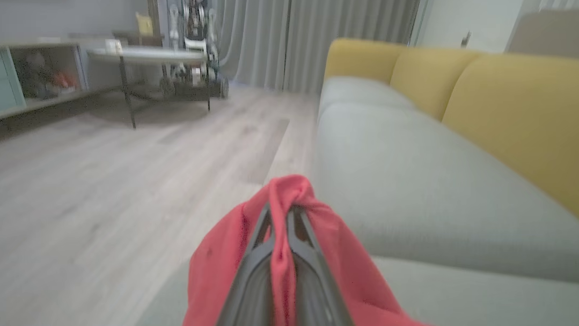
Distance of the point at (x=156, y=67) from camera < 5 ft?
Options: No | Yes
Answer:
No
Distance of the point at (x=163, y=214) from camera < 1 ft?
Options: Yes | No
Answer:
No
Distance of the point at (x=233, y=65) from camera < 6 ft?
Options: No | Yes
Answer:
No
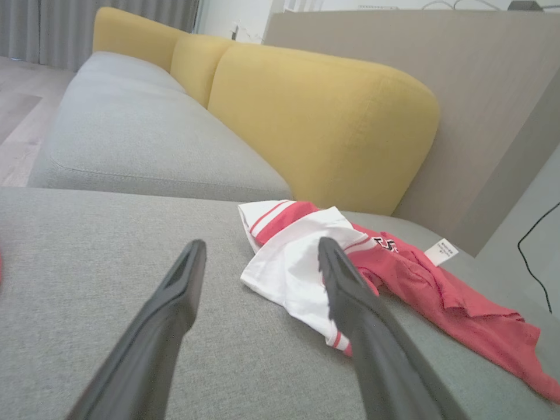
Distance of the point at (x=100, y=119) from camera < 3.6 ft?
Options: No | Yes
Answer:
Yes
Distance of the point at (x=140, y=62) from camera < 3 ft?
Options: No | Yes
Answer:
No
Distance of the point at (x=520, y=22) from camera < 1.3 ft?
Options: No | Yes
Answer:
No
